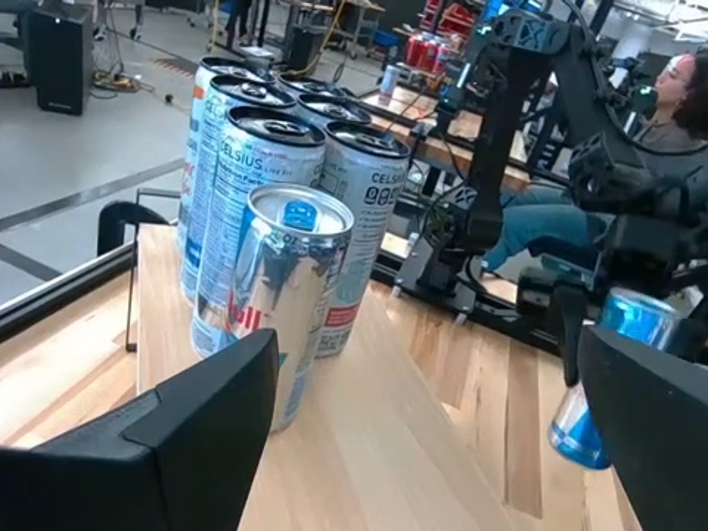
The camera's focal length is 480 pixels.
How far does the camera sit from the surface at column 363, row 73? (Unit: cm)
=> 497.9
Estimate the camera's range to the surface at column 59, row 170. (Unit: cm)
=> 265.5
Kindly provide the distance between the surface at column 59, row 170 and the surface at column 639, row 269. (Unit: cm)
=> 295.1
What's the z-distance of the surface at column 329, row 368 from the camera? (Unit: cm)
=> 34.6
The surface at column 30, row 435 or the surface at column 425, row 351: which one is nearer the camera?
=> surface at column 30, row 435
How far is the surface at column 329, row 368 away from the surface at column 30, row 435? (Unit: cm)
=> 26.2
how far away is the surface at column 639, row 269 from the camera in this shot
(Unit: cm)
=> 38.9
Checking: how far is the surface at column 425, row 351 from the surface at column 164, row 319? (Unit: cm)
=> 38.7
